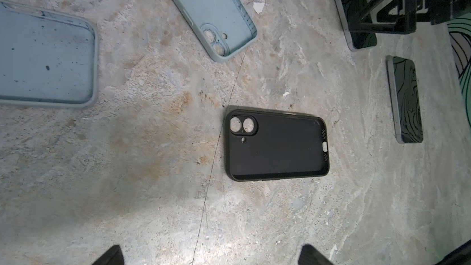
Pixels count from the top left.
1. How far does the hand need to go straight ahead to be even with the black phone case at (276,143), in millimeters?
148 mm.
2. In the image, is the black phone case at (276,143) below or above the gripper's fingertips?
Above.
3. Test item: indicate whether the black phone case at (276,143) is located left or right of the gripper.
Right.
